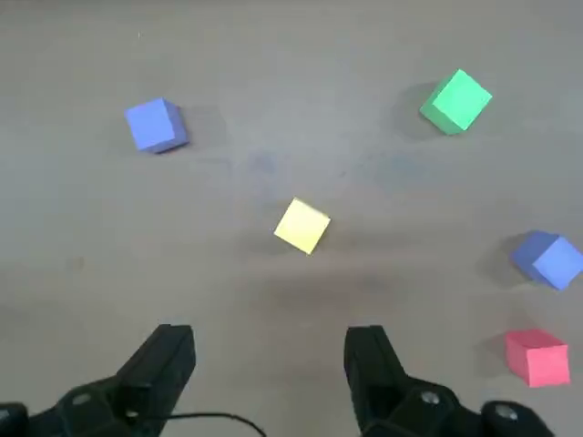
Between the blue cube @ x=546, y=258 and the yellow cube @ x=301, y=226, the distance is 36.1 cm.
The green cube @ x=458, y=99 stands 6.6 cm high.
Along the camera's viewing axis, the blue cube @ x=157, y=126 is 50.2 cm out.
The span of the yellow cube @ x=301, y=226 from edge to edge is 6.5 cm.
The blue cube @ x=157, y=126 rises 6.5 cm from the table.
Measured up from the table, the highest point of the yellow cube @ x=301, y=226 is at 5.8 cm.
